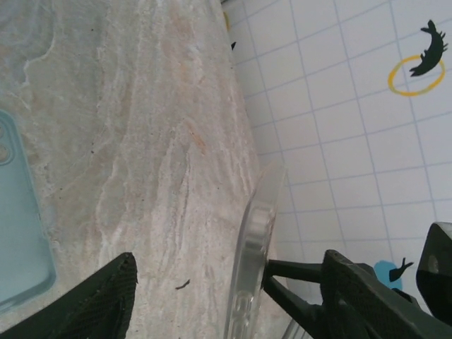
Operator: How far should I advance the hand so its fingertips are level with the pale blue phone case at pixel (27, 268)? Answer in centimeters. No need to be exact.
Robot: 9
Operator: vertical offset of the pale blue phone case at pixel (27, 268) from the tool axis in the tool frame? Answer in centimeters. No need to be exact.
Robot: down 10
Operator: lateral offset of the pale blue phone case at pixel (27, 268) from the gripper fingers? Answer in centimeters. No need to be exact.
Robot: left 16
